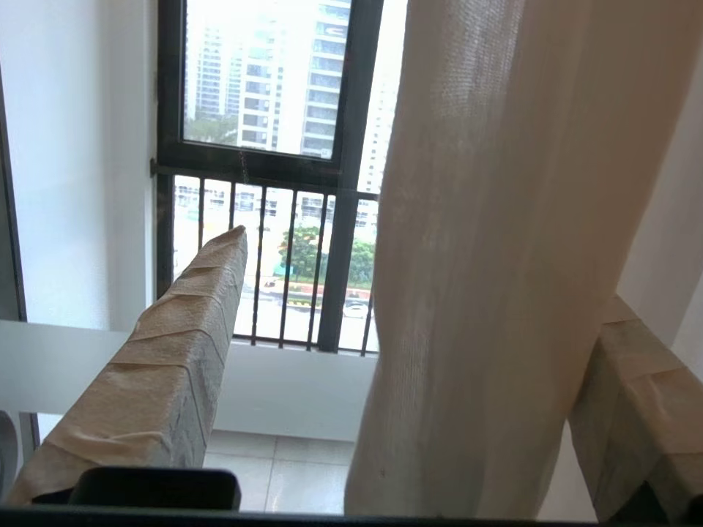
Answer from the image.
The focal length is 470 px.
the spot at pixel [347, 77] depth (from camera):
173.1 cm
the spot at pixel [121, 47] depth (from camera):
155.3 cm
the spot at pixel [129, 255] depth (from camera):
178.7 cm
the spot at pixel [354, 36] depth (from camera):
168.8 cm
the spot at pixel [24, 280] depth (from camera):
124.2 cm
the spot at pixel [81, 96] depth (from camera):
139.8 cm
